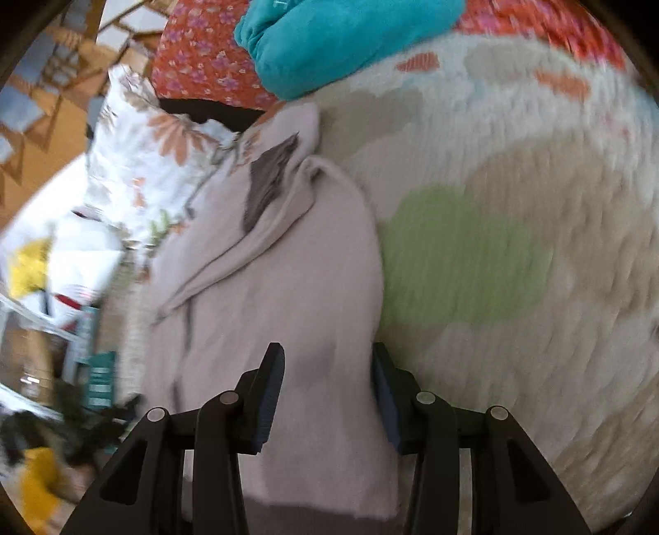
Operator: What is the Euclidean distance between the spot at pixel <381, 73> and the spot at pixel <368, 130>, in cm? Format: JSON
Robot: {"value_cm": 12.2}
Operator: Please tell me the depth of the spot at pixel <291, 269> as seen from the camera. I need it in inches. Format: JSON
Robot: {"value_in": 6.8}
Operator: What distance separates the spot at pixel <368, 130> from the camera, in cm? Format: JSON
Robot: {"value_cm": 19.5}
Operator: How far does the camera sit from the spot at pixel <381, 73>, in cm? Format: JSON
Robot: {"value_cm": 22.1}
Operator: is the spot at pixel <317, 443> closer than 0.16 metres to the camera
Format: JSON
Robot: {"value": true}
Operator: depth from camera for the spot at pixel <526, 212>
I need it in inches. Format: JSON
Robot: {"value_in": 3.6}
